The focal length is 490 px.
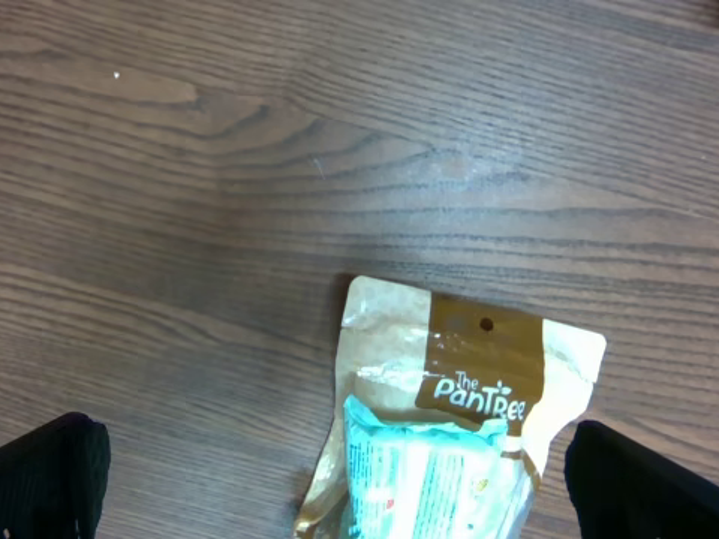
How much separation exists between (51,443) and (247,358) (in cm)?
20.3

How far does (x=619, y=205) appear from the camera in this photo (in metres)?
0.275

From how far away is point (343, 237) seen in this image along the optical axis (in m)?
0.271

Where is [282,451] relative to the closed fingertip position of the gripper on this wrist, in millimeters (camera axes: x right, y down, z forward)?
(-40, 75, 194)

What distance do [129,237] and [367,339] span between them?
5.72 inches

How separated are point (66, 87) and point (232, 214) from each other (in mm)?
113

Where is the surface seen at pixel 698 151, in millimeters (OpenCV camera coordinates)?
(183, -64, 272)

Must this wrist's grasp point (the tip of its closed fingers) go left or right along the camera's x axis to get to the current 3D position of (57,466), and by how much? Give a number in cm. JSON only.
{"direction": "left", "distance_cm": 4.5}

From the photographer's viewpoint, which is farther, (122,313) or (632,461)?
(122,313)

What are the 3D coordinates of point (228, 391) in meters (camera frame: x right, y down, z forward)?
(-0.077, 0.072, 0.282)

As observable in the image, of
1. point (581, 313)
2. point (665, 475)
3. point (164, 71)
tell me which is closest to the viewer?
point (665, 475)

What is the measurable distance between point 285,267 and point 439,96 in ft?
0.409

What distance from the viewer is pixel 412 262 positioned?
0.902 feet

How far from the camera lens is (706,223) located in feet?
0.913

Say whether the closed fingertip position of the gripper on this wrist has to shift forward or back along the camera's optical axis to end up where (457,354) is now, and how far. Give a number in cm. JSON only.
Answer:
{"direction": "forward", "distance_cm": 15.3}

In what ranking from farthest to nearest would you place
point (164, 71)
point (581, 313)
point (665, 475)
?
1. point (581, 313)
2. point (164, 71)
3. point (665, 475)

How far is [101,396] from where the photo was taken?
280mm

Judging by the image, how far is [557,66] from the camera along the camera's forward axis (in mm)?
263

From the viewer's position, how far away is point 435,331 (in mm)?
249

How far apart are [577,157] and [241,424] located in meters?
0.242

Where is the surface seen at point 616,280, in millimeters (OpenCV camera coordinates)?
(144, 6, 281)

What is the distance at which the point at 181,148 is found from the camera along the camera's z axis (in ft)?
0.856

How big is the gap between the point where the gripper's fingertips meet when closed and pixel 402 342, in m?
0.152

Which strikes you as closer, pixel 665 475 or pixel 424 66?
pixel 665 475

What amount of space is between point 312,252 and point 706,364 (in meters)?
0.236

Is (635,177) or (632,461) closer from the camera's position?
(632,461)

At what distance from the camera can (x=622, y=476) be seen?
0.267 ft
